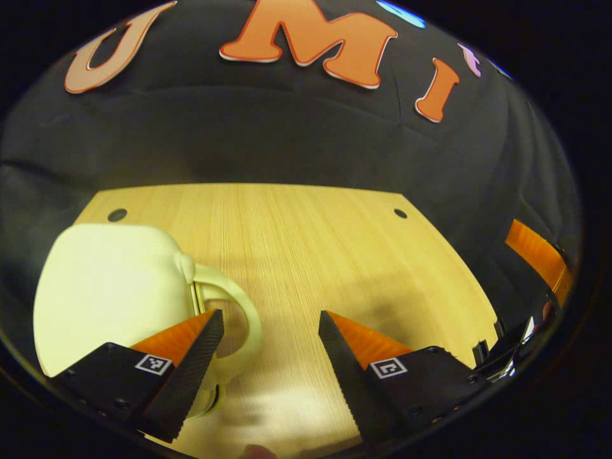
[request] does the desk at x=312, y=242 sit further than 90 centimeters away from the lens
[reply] No.
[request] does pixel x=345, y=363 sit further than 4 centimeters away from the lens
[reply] Yes.
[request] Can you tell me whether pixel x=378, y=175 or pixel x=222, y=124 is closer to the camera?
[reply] pixel x=222, y=124
